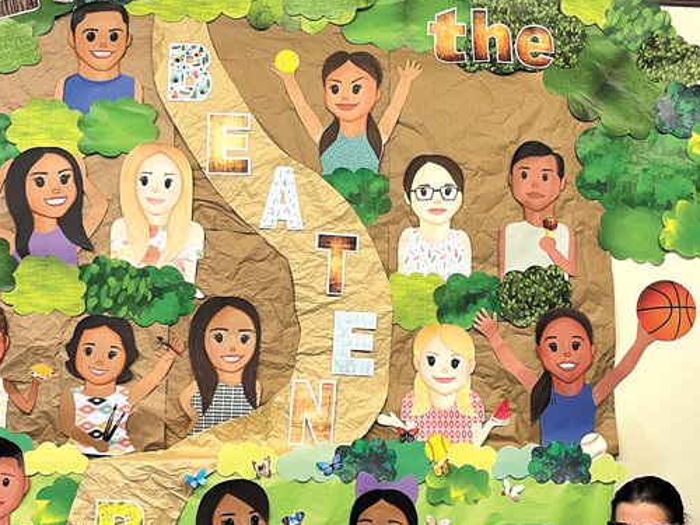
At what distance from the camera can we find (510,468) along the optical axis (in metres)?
3.06

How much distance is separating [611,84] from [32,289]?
214cm

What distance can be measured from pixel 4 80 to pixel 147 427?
1.28 m

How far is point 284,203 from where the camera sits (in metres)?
3.17

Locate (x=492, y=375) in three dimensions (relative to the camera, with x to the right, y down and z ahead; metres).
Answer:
(0.49, 0.39, 3.14)

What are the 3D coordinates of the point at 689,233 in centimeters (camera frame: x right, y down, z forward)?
(122, -11, 327)

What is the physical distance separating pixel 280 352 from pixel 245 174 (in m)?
0.62

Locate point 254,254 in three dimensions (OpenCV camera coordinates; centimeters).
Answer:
(-33, -3, 315)

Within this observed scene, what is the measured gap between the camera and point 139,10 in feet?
10.6

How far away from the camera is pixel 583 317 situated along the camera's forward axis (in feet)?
10.5

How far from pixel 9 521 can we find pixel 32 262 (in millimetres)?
840

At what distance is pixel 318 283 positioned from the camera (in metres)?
3.15

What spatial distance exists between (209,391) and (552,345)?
3.88 feet

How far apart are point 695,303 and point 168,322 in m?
1.86

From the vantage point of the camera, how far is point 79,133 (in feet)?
10.4

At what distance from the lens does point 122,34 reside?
3.23 meters

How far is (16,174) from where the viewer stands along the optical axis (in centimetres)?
314

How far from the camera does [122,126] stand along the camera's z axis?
318 cm
